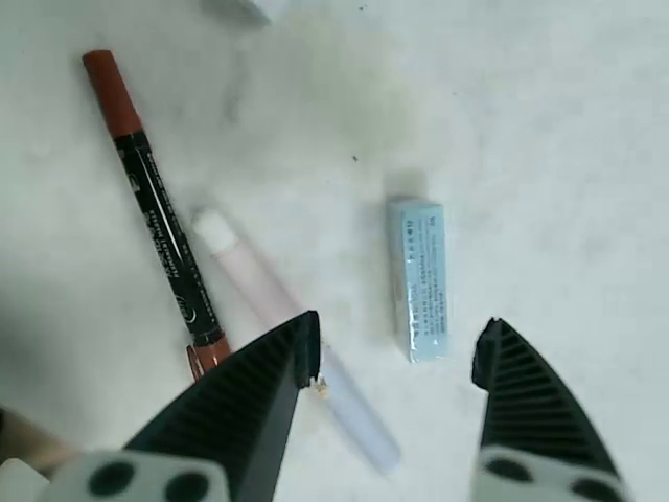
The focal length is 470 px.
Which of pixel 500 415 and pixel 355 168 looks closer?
pixel 500 415

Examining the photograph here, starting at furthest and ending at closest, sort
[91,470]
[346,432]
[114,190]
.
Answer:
[346,432] → [114,190] → [91,470]

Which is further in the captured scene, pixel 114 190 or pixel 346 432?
pixel 346 432

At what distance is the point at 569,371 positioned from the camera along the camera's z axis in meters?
0.21

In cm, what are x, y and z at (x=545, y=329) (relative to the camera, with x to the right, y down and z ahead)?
(8.7, 3.4, 20.4)

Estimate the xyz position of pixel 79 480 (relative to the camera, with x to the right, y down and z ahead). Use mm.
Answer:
(-39, 34, 70)

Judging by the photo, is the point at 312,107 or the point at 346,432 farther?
the point at 346,432

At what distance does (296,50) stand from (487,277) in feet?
0.37

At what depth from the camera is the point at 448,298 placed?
192mm

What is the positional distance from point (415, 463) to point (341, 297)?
8.8 cm

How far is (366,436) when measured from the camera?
0.660ft

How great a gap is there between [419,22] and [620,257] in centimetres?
12.7

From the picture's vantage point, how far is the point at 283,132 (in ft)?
0.54

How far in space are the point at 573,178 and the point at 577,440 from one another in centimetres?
13.1

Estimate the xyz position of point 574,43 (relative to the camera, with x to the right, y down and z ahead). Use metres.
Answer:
(0.084, -0.076, 0.173)

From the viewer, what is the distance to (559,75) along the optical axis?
0.18 m

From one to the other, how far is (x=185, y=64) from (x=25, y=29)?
0.159 ft

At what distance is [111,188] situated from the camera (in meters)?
0.16

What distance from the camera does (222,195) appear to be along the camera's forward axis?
0.548 feet

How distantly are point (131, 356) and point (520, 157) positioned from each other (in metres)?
0.17

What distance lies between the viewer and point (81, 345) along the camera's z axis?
0.17 meters

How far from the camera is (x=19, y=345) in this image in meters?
0.17

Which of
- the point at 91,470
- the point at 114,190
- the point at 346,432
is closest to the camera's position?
the point at 91,470
